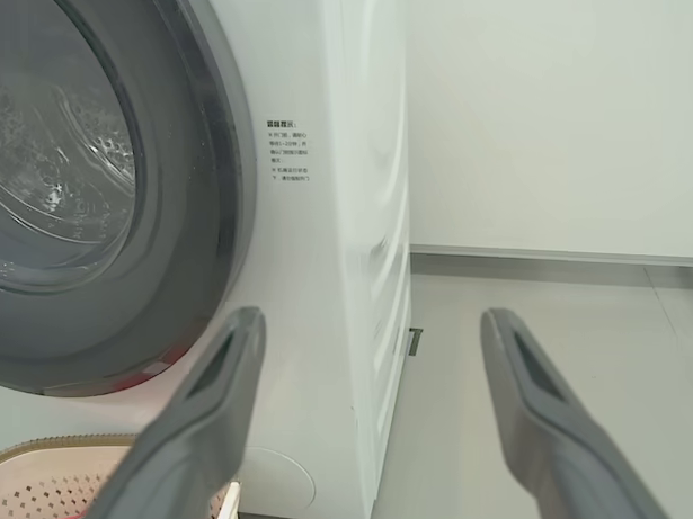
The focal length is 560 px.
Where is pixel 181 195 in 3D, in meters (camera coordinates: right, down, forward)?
(-0.113, -0.044, 0.381)

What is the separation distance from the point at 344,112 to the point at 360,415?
275mm

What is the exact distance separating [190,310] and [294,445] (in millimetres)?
195

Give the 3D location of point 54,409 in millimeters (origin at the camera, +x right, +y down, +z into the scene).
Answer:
(-304, 156, 569)

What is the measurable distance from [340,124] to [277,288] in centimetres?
14.0

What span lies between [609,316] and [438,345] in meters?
0.308

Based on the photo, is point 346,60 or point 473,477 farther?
point 473,477

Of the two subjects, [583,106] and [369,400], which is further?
[583,106]

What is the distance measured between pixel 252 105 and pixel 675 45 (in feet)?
2.492

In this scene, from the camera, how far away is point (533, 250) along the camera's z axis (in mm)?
1060

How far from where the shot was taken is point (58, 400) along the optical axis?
1.838 ft

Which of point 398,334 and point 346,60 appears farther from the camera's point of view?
point 398,334

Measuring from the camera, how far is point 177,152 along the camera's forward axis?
0.369 m

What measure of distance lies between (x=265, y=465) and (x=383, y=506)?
163 mm

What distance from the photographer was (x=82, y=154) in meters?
0.427

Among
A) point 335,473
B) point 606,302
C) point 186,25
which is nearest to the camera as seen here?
point 186,25

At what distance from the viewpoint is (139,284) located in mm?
416

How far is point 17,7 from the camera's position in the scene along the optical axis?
362 mm

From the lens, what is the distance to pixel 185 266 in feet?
1.310

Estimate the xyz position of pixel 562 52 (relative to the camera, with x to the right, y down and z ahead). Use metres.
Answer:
(0.339, -0.327, 0.879)

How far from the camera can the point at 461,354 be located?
877 mm

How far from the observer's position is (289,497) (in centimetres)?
56.7

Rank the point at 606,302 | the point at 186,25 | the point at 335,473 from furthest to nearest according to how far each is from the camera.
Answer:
1. the point at 606,302
2. the point at 335,473
3. the point at 186,25
